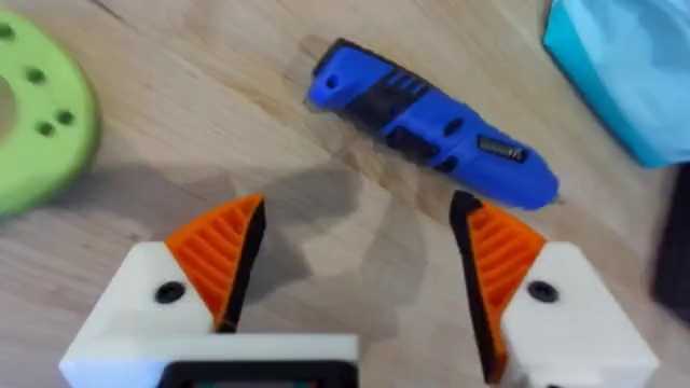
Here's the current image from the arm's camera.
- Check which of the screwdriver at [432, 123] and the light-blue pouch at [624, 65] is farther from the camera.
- The light-blue pouch, I'd say.
